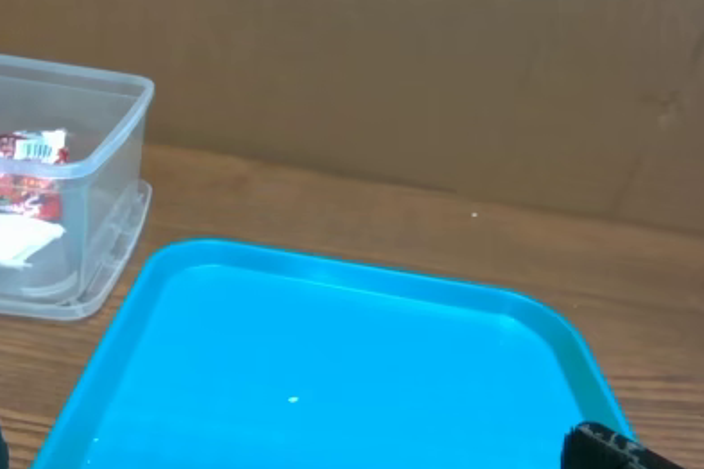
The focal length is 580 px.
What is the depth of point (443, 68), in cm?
55.2
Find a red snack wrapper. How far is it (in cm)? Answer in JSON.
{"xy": [4, 192], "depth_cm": 32.0}
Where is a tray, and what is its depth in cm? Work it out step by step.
Position in the image: (326, 407)
Opposite edges: (70, 400), (613, 400)
Size in the image = 613 - 70 = 543 px
Actual size: about 30.8 cm
Distance from the camera = focal length * actual size / size in the image = 580 * 30.8 / 543 = 32.9 cm
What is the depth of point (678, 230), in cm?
61.7
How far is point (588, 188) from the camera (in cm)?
60.1
